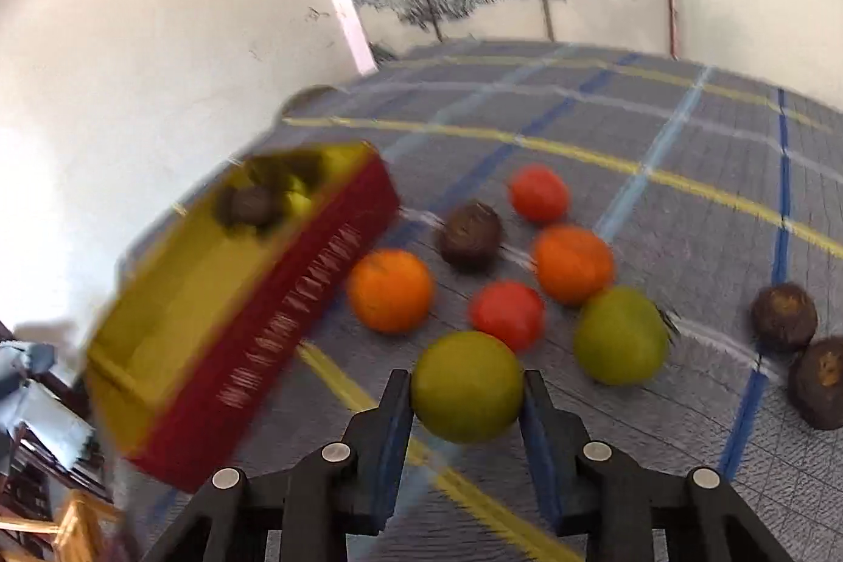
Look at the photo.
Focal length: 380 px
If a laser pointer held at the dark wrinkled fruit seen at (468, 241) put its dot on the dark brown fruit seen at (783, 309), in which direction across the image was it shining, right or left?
right
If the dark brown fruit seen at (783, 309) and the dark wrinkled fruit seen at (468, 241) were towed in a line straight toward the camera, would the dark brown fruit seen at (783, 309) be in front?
yes
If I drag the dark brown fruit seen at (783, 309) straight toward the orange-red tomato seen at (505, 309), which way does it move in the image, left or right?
left
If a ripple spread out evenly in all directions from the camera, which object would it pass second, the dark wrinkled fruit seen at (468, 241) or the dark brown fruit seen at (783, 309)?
the dark wrinkled fruit
